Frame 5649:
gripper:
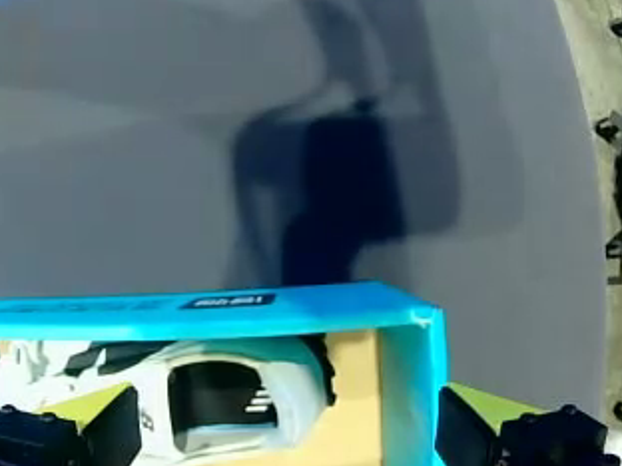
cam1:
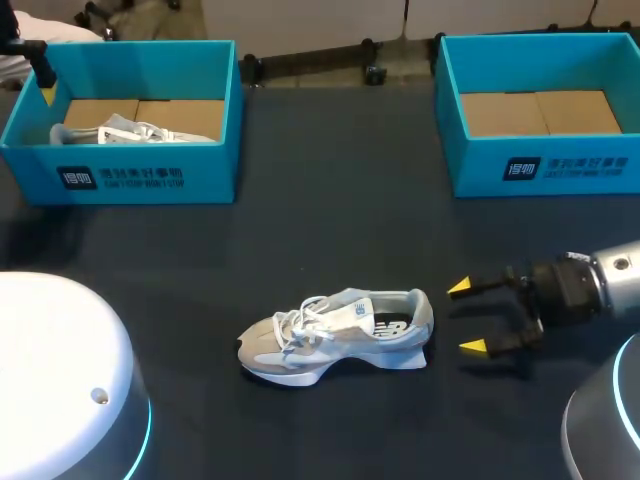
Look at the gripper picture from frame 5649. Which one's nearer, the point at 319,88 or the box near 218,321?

the box near 218,321

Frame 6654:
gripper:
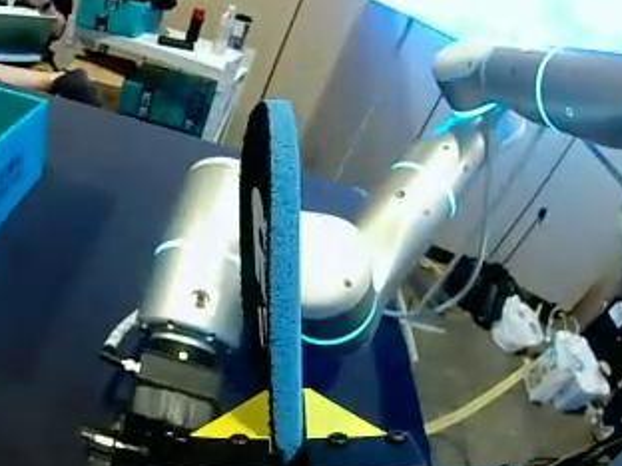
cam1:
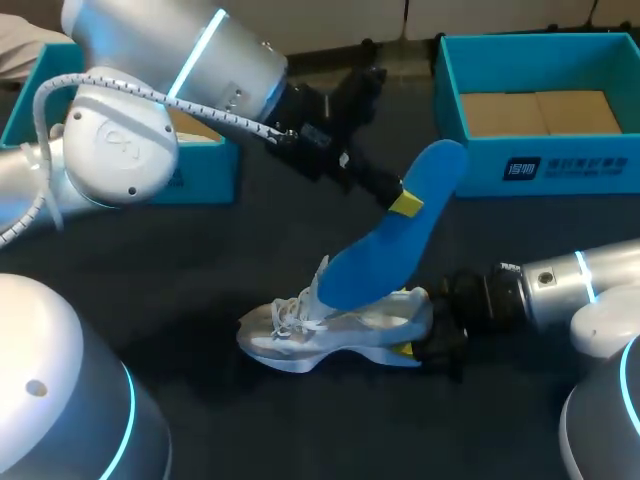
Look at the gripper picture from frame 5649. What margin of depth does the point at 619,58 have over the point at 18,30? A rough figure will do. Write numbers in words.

eighty-two centimetres

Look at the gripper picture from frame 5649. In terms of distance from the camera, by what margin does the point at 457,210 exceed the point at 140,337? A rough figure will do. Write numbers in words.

fifteen centimetres

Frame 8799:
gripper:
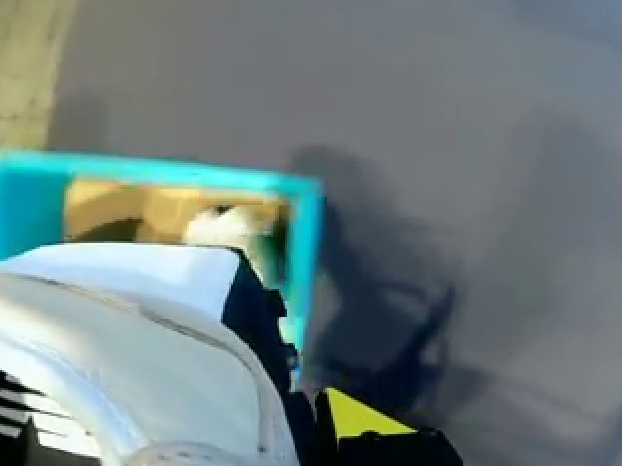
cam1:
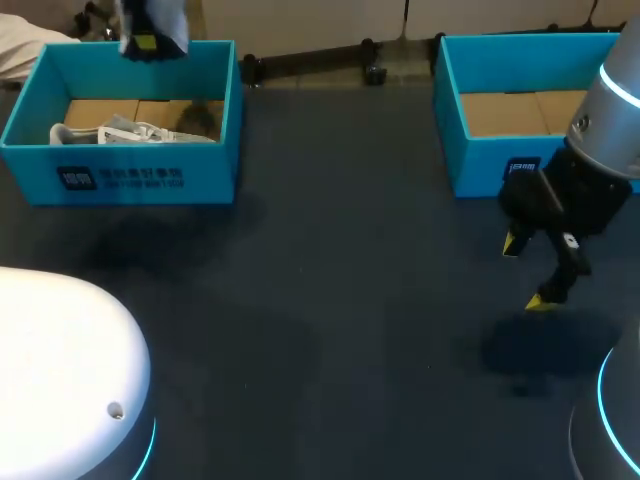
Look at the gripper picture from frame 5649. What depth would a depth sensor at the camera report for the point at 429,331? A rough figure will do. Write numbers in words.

nineteen centimetres

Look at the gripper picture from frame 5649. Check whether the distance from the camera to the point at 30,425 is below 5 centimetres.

no

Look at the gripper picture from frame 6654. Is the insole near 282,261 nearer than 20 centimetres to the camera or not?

yes

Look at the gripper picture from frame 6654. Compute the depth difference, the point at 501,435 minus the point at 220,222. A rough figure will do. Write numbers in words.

one hundred twenty-three centimetres

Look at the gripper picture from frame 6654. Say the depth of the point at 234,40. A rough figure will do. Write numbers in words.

one hundred seventy-seven centimetres

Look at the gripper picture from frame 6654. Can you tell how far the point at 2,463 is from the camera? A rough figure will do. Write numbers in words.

twenty-eight centimetres

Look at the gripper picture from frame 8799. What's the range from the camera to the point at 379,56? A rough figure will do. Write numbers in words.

forty-three centimetres

